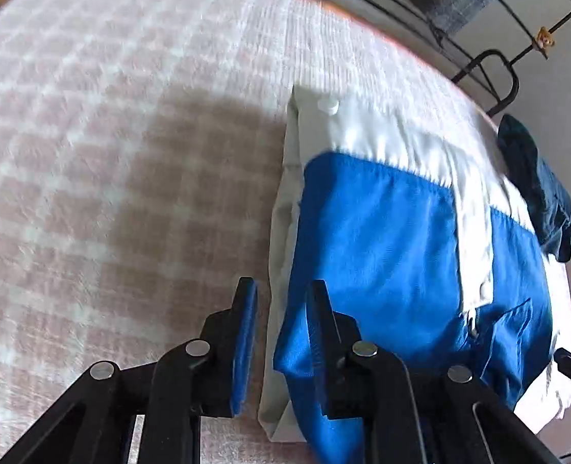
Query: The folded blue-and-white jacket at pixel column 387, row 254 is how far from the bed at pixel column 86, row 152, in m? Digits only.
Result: 0.217
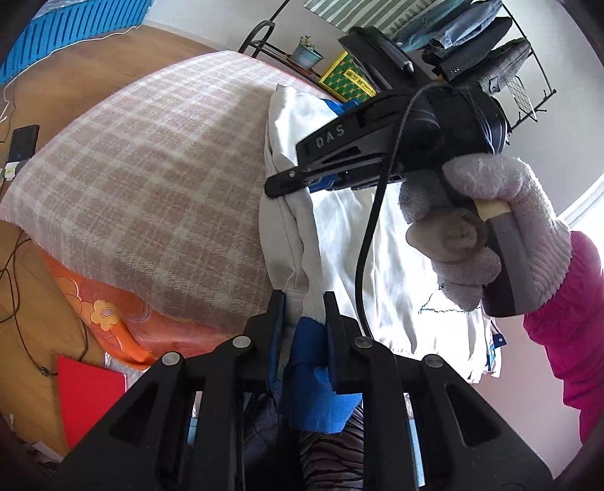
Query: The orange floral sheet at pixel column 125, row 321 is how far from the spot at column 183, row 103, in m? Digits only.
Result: 0.316
